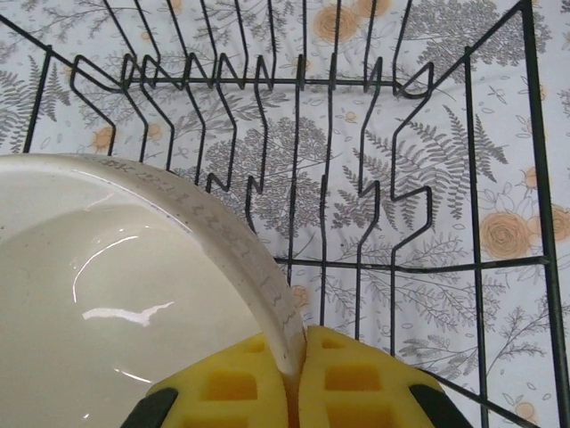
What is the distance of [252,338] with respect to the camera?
0.083 meters

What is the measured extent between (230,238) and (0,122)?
369 millimetres

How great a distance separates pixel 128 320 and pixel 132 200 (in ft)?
0.266

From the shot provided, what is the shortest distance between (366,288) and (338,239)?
44 mm

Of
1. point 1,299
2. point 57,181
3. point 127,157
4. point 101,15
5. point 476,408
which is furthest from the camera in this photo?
point 101,15

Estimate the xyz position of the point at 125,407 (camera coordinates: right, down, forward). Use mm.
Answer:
(-60, 71, 126)

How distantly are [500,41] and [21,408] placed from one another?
40.8 cm

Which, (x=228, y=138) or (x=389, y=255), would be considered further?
(x=228, y=138)

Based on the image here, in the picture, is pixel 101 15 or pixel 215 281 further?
pixel 101 15

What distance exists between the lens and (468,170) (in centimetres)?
29.0

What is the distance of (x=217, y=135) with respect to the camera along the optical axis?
0.307 metres

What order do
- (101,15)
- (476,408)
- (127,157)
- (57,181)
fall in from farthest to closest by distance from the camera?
(101,15)
(127,157)
(476,408)
(57,181)

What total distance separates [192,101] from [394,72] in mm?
183

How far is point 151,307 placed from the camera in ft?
0.415

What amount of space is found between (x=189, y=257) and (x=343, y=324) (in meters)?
0.187

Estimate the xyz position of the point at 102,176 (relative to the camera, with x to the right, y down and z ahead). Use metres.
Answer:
(-0.035, -0.007, 0.066)

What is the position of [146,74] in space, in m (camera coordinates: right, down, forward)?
(-0.132, -0.130, 0.323)

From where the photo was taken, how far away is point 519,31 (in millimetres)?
312

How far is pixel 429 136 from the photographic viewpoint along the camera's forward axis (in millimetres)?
298

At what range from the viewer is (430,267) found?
27.5cm

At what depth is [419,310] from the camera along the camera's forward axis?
0.271 m

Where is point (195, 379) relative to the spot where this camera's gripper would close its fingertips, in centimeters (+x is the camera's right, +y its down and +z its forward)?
(-1.9, -0.4, -2.8)

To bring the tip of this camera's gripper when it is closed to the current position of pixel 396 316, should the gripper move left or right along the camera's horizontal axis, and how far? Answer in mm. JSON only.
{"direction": "right", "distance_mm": 84}

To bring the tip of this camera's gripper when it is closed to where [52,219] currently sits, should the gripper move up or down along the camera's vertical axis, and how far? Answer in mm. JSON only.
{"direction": "up", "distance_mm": 34}

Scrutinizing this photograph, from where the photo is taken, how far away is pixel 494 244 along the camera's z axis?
277 millimetres

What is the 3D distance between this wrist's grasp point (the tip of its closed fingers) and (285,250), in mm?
192
